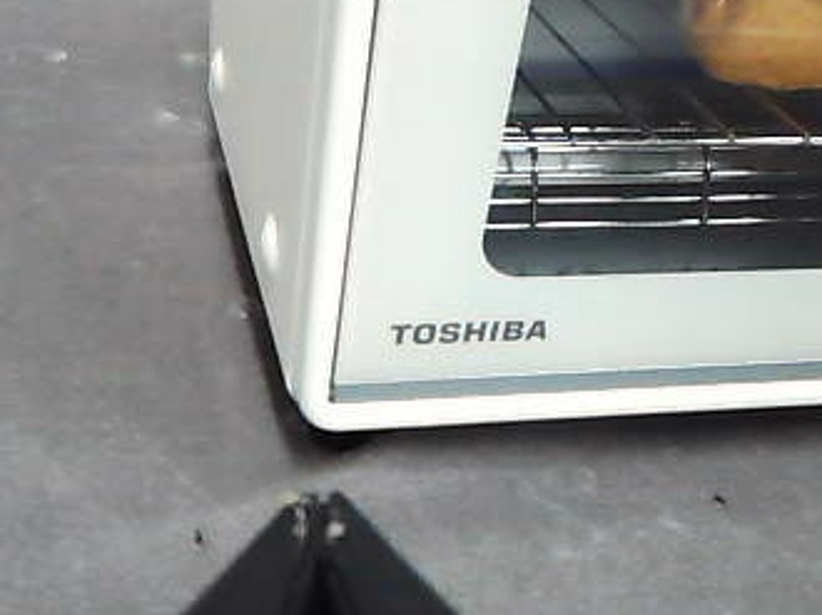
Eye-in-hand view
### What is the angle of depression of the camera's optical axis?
33 deg

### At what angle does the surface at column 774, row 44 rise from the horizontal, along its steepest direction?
80 deg

